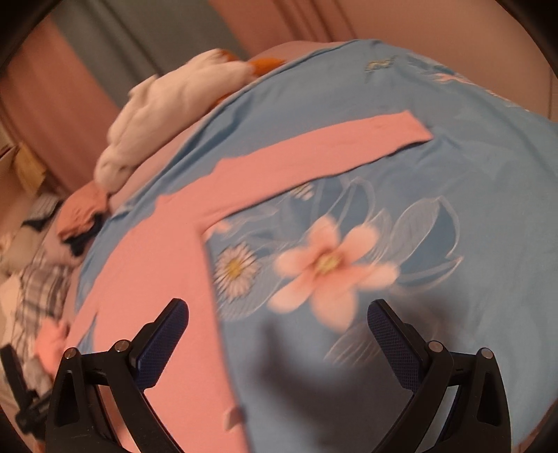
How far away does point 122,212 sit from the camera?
540 millimetres

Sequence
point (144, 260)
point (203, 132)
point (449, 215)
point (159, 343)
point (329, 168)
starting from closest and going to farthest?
point (159, 343) < point (449, 215) < point (329, 168) < point (144, 260) < point (203, 132)

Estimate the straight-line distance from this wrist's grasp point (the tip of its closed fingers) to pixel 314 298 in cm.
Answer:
4.9

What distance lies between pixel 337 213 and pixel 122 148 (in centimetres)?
63.5

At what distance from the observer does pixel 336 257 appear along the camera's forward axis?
17.7cm

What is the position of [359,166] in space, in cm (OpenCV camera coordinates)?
(9.7, -8.4, 22.5)

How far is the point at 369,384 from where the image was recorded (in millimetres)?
108

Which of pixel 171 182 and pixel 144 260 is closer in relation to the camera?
pixel 144 260

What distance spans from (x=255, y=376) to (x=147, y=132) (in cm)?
62.0

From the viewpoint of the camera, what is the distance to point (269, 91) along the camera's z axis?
436 millimetres

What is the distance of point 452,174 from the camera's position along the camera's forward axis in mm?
163

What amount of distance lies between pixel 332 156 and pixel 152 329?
0.260 metres

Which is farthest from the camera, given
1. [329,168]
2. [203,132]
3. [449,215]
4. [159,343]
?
[203,132]

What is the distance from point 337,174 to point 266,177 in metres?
0.102

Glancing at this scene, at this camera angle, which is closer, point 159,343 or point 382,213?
point 159,343

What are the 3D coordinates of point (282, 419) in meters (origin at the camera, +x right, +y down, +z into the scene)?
(0.005, 0.133, 0.117)

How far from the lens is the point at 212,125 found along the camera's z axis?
0.465m

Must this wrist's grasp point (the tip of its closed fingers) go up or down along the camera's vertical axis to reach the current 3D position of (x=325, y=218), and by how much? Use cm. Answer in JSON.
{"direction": "up", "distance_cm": 5.7}

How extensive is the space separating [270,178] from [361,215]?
0.470 ft

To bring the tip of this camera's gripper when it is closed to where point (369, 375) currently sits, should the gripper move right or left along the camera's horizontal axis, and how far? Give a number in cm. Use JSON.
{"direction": "right", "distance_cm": 6.2}

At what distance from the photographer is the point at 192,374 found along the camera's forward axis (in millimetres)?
168

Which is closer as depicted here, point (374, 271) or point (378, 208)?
point (374, 271)

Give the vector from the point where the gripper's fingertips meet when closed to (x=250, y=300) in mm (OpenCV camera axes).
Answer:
(-24, 21, 65)

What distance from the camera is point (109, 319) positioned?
302 millimetres

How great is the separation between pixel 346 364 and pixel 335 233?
114 millimetres

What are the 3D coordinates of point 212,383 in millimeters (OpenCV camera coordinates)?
(-57, 130, 154)

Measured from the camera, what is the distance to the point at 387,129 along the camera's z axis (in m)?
0.236
